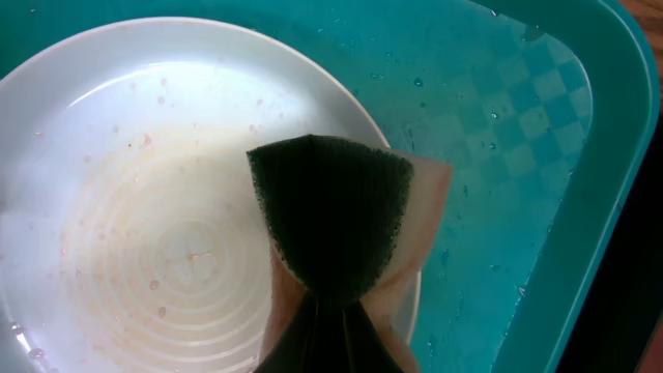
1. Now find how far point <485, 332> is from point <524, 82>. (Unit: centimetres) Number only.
11.2
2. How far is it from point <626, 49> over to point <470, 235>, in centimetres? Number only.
9.7
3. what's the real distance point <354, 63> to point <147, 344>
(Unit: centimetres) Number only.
15.1
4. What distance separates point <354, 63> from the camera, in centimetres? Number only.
14.7
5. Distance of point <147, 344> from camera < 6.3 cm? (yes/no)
No
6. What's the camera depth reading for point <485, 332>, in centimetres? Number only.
14.8
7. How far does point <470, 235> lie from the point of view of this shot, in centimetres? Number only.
14.8
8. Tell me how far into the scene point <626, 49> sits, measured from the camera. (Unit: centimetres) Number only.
13.5
